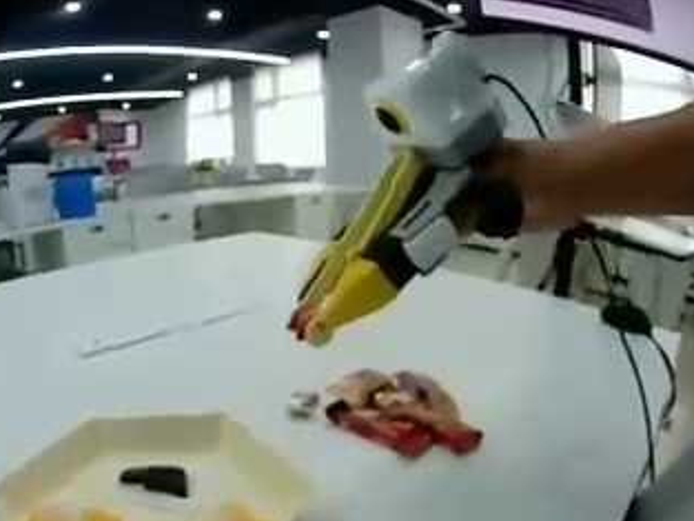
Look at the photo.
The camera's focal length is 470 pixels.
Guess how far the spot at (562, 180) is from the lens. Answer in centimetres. I'd say 29.5 centimetres.
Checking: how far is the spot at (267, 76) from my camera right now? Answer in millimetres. The spot at (267, 76) sits about 6347 millimetres away.
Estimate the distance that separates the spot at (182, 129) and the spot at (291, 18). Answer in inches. roughly 93.4 inches
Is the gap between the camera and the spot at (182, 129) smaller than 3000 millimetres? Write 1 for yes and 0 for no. 0
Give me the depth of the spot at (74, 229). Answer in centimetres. 224.3 centimetres, roughly.
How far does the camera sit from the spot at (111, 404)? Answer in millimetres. The camera is 412 millimetres from the spot at (111, 404).
